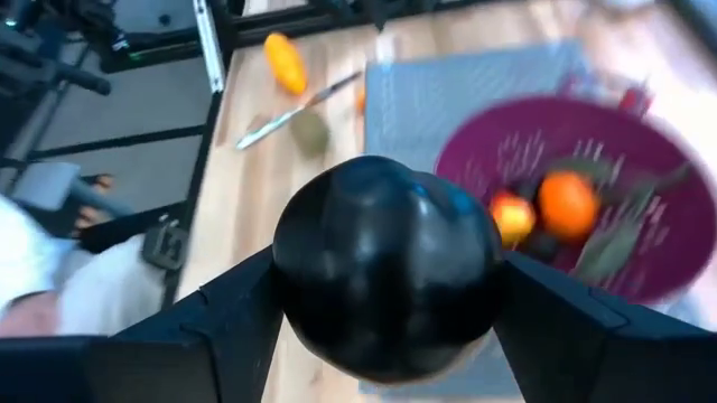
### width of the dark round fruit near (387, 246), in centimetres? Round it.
Something like 6 cm.

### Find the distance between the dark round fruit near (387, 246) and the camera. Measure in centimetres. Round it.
About 8 cm.

